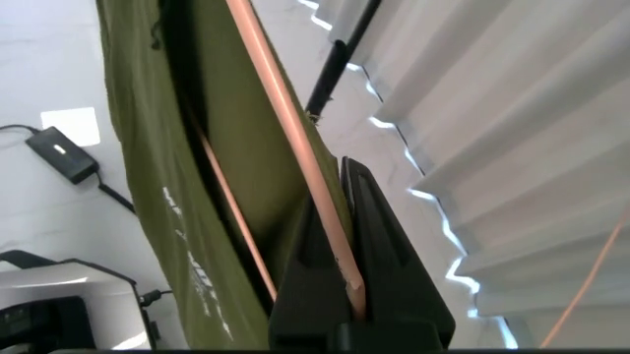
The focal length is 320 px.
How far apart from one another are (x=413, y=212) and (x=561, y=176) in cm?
57.3

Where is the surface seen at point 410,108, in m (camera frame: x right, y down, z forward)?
(0.461, -0.317, 1.494)

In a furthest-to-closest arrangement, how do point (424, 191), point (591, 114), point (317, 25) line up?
point (317, 25)
point (424, 191)
point (591, 114)

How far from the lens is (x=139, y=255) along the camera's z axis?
1019mm

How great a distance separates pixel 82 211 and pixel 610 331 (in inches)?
66.77

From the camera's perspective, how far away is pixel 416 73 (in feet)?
4.430

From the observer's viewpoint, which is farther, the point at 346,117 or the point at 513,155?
the point at 346,117

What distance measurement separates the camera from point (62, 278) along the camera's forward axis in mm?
742

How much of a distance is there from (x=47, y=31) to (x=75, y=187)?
2.395 ft

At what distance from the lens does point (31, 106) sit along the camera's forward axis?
3.683ft

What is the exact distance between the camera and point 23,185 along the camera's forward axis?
1.004 m

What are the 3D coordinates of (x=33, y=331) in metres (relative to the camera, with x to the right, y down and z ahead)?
(-0.626, 0.351, 0.696)

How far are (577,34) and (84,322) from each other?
1467mm

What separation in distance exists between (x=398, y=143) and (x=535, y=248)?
74.6 cm

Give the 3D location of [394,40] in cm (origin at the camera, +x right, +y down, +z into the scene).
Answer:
(37.9, -63.3, 148.0)

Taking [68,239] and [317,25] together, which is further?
[317,25]

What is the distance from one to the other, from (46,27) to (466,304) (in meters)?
2.078

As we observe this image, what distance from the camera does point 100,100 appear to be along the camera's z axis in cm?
122.5

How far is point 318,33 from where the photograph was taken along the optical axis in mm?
1757

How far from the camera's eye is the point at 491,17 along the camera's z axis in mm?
1061

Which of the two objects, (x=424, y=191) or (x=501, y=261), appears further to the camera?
(x=424, y=191)

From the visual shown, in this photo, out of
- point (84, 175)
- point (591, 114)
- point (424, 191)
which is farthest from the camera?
point (424, 191)

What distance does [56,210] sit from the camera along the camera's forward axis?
39.52 inches
